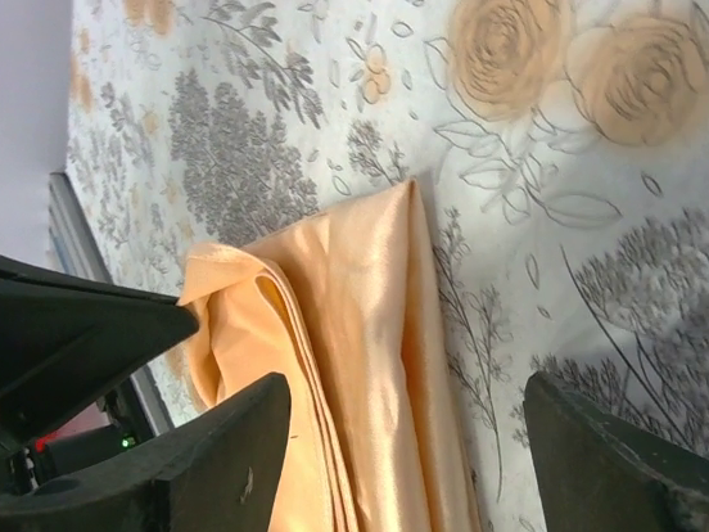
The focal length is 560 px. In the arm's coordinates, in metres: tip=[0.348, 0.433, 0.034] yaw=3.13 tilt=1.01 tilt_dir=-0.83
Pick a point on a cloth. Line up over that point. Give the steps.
Cloth: at (315, 302)
Where the gripper would land: (475, 362)
Offset right in the picture ~ -0.068 m
Offset up in the picture ~ 0.010 m
Picture right, in the arm's axes = (cos(yaw), sin(yaw)) = (cos(3.13), sin(3.13)) = (-1.000, 0.012)
Picture up, in the arm's axes = (-sin(yaw), cos(yaw)) = (-0.012, -1.000)
Move = offset right * picture right + offset up * picture up = -0.068 * (-1.000, 0.012) + 0.010 * (-0.012, -1.000) = (0.068, -0.011) m
Target = tip + move = (0.348, 0.433) + (0.068, -0.011) = (0.416, 0.422) m
Length of the move = sqrt(0.068**2 + (-0.011)**2) = 0.069 m
Lined up before moving (within 0.02 m)? 0.069 >= 0.02, so no
